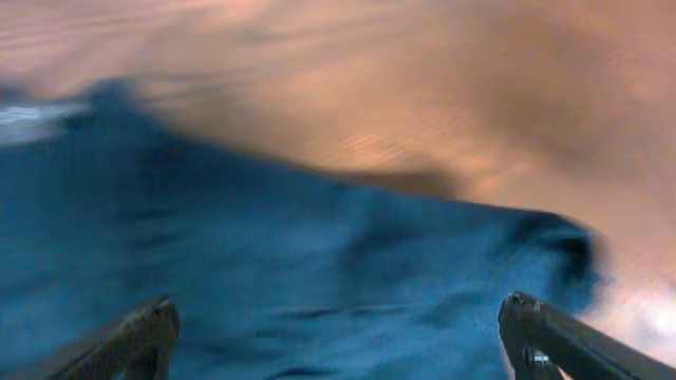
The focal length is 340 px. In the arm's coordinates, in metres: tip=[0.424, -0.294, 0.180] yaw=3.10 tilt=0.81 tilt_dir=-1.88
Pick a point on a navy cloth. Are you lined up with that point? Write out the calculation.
Navy cloth: at (336, 280)
Where the gripper would land if lowered vertically: (275, 305)
Offset right in the image ≈ 0.046 m
Offset up in the image ≈ 0.020 m
Image right, in the arm's axes = (cos(yaw), sin(yaw)) = (cos(3.10), sin(3.10)) = (-0.999, 0.042)
Image up, in the arm's axes = (-sin(yaw), cos(yaw)) = (-0.042, -0.999)
Move = offset right · image right + offset up · image up = 0.046 · (-0.999, 0.042) + 0.020 · (-0.042, -0.999) = (-0.047, -0.018) m
Target = tip + move = (0.424, -0.294) + (-0.047, -0.018) = (0.377, -0.312) m
Length of the move = √((-0.047)² + (-0.018)²) = 0.050 m
Lined up (within 0.02 m)? 0.050 ≥ 0.02, so no
